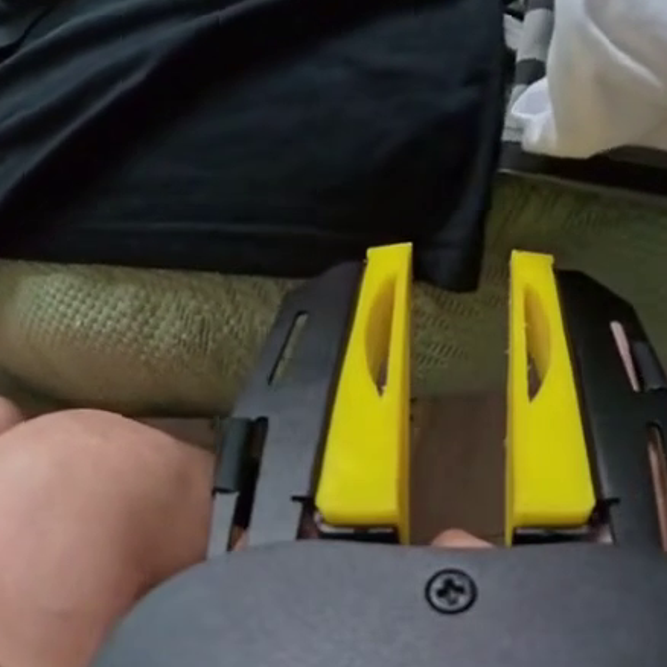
Ranking the surface at (x=663, y=204) and the surface at (x=111, y=220) by distance from the camera, which comes out farther?
a. the surface at (x=111, y=220)
b. the surface at (x=663, y=204)
a. the surface at (x=111, y=220)

quick q: the surface at (x=532, y=35) farther from cam than the surface at (x=151, y=262)?
a. Yes
b. No
b. No

Give the depth of the surface at (x=641, y=212) relative to the camera.
a. 5.0 inches
b. 8.6 inches
a. 5.0 inches

If I'm looking through this camera, how far away is the surface at (x=90, y=235)?
a. 8.0 inches
b. 15.0 inches
c. 4.2 inches
d. 28.1 inches
a. 8.0 inches

Along the viewing direction, how far away is the surface at (x=159, y=279)?
a. 7.9 inches
b. 13.8 inches
c. 4.5 inches
a. 7.9 inches

